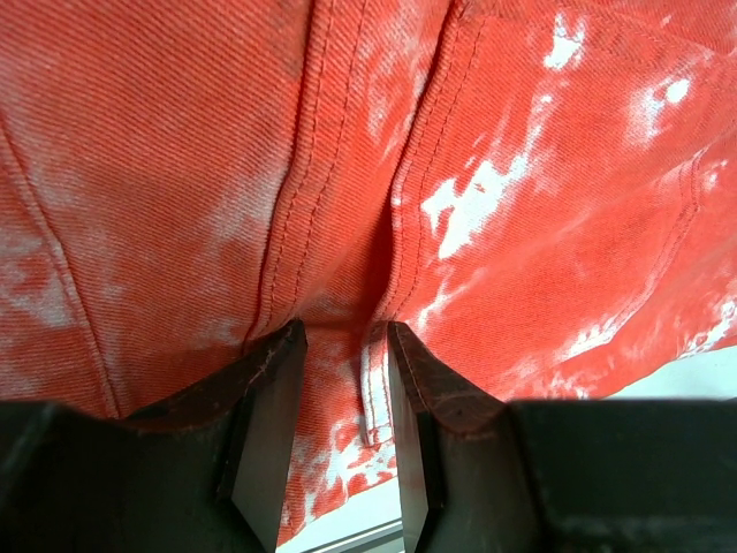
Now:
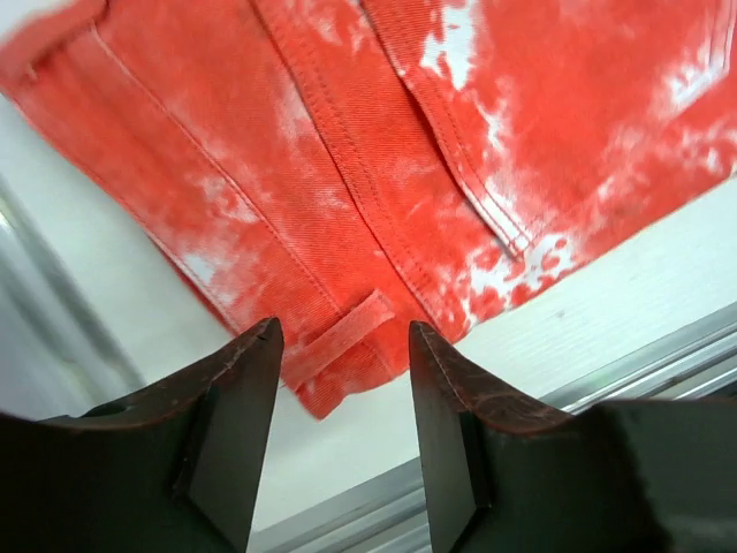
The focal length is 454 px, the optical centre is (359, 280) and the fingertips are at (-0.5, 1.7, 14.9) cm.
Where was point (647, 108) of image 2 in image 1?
[555, 349]
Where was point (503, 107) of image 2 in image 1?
[457, 292]
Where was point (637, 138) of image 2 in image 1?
[531, 370]
